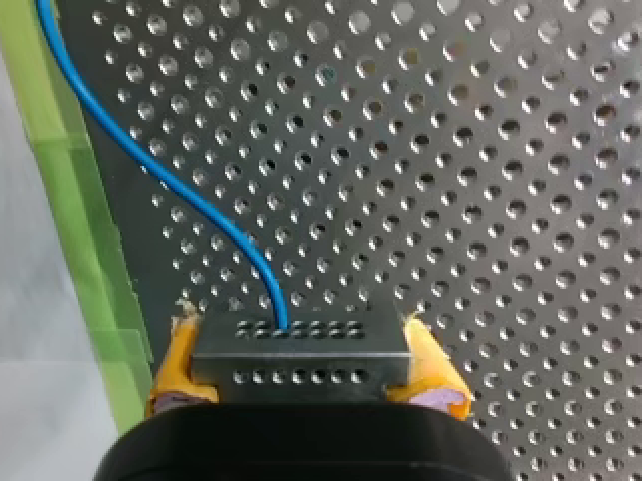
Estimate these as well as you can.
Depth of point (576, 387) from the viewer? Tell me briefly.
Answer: About 333 millimetres from the camera.
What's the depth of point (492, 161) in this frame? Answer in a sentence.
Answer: I'd estimate 295 millimetres.
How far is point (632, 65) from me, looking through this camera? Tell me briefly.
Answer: 268 millimetres from the camera.
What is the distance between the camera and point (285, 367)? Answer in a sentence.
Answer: It's 111 millimetres away.
